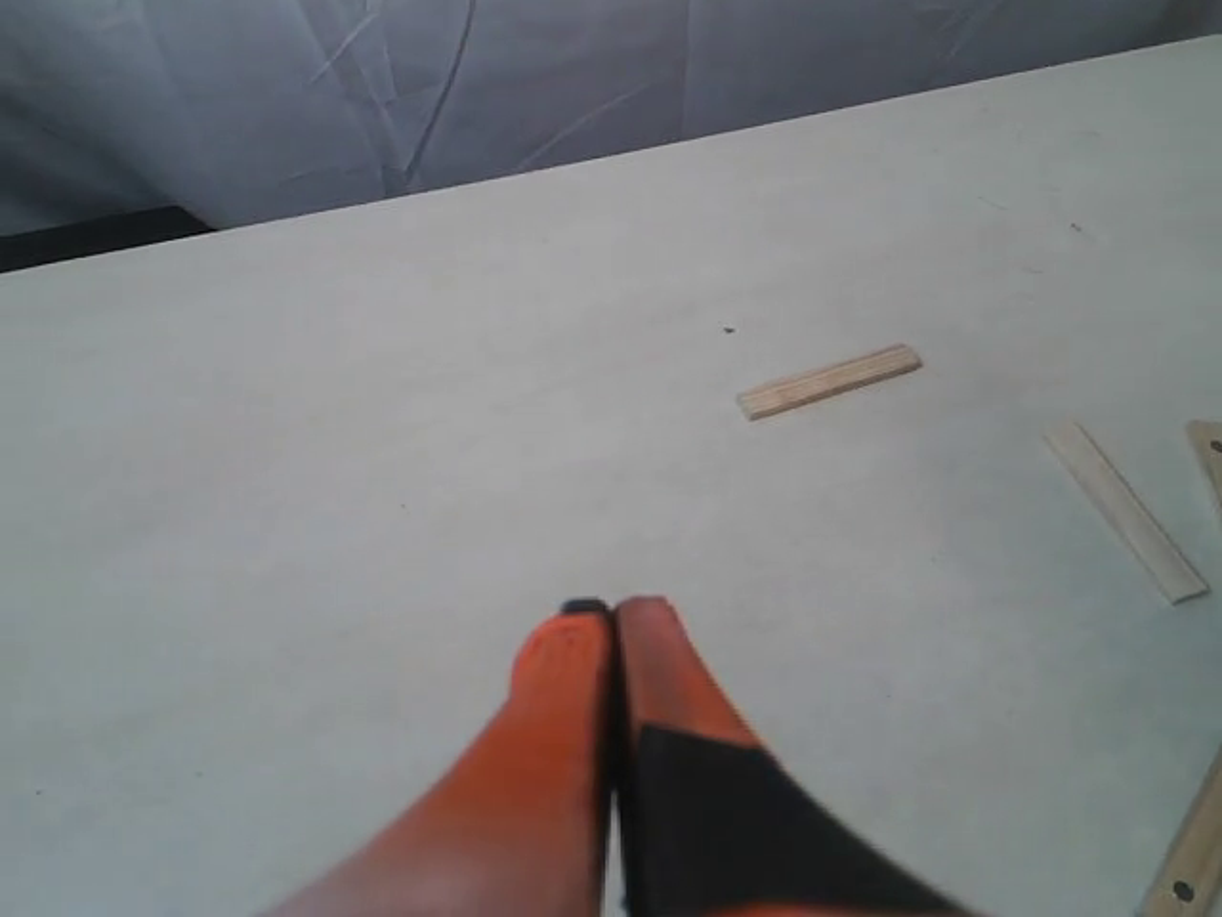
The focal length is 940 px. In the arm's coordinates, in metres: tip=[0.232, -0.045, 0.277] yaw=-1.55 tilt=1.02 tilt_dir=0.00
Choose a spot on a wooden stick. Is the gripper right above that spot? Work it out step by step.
Wooden stick: pixel (799, 390)
Where the gripper would land: below the image
Error right in the image ≈ 0.118 m
Error up in the image ≈ 0.297 m
Image right, in the arm's axes = (cos(yaw), sin(yaw)) = (cos(-1.55), sin(-1.55)) = (0.021, -1.000)
Image up, in the arm's axes = (-sin(yaw), cos(yaw)) = (1.000, 0.021)
Move = error right * image right + error up * image up = 0.118 * (0.021, -1.000) + 0.297 * (1.000, 0.021) = (0.299, -0.112) m
Target = tip + move = (0.232, -0.045) + (0.299, -0.112) = (0.531, -0.157) m
Distance to move = sqrt(0.299^2 + (-0.112)^2) = 0.319 m
Lined up (within 0.02 m)? 0.319 >= 0.02, so no
